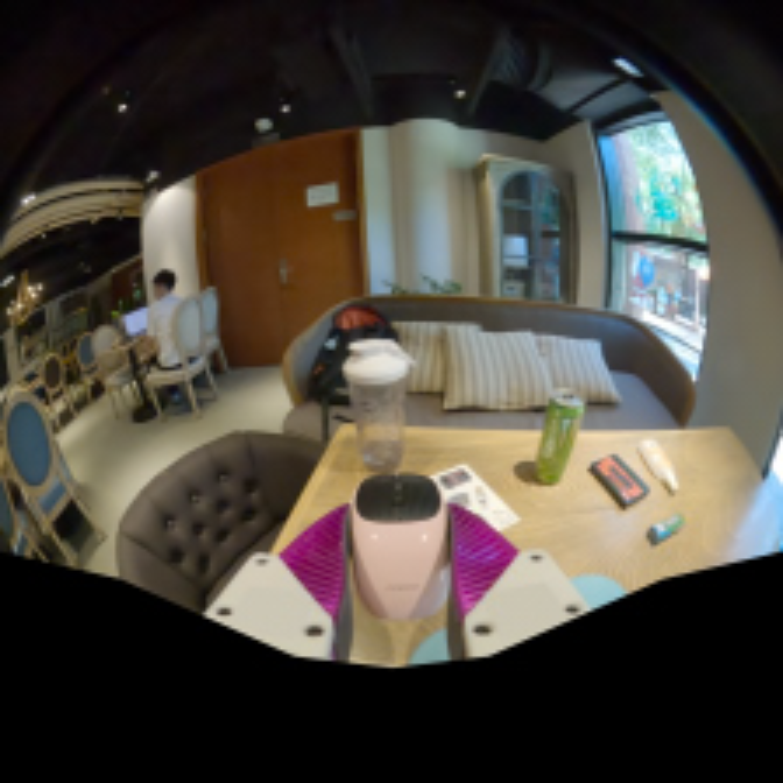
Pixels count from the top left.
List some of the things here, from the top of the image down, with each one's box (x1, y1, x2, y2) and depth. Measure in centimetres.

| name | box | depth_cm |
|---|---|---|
| white printed paper | [308, 182, 339, 206] | 255.3 |
| blue upholstered chair | [199, 287, 231, 371] | 263.0 |
| gray sofa | [283, 297, 696, 440] | 142.9 |
| black backpack | [308, 304, 398, 405] | 120.1 |
| striped pillow | [392, 322, 447, 392] | 139.6 |
| striped pillow | [444, 329, 552, 409] | 118.3 |
| striped pillow | [535, 336, 622, 402] | 114.5 |
| clear shaker bottle | [343, 339, 412, 472] | 42.0 |
| green beverage can | [535, 388, 584, 486] | 38.9 |
| brown tufted leather armchair | [115, 433, 322, 612] | 64.7 |
| black and red box | [591, 454, 650, 507] | 41.5 |
| white printed paper | [430, 465, 521, 531] | 46.9 |

